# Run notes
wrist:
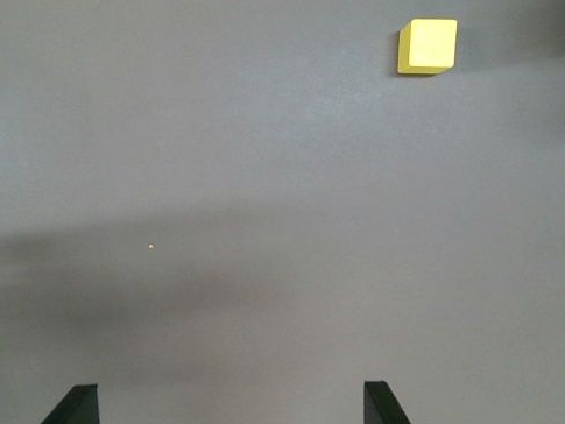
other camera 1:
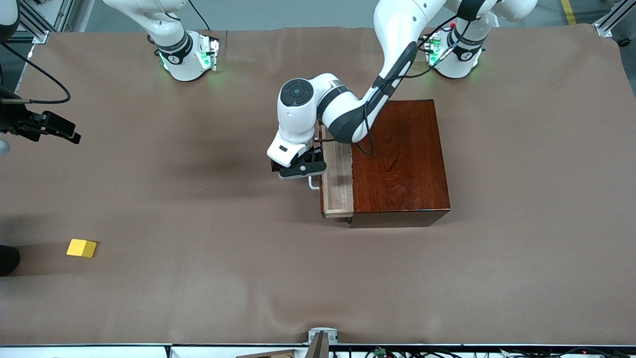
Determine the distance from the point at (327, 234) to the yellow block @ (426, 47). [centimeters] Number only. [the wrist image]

24.2

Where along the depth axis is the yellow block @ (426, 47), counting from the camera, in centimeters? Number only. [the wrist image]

50.2

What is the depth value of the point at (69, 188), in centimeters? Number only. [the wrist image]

56.2

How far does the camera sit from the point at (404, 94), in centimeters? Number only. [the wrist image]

55.3

